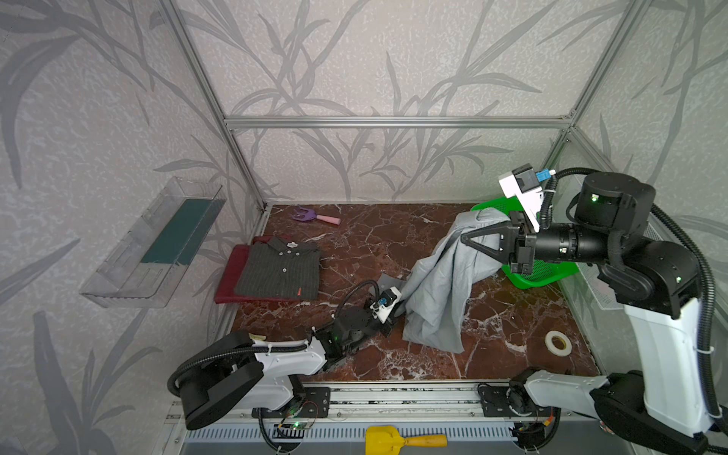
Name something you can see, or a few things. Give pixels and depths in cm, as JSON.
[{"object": "maroon folded shirt", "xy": [228, 280], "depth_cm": 98.7}, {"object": "dark striped folded shirt", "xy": [275, 267], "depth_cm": 95.9}]
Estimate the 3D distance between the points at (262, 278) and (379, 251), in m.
0.425
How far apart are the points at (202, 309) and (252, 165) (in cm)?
56.6
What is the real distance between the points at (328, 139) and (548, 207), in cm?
85.1
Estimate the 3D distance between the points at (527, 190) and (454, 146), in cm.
74.5
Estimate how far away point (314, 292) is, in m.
0.931
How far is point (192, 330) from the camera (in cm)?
83.8
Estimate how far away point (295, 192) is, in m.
1.261
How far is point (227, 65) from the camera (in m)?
0.847
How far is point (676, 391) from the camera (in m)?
0.356
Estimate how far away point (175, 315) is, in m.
0.775
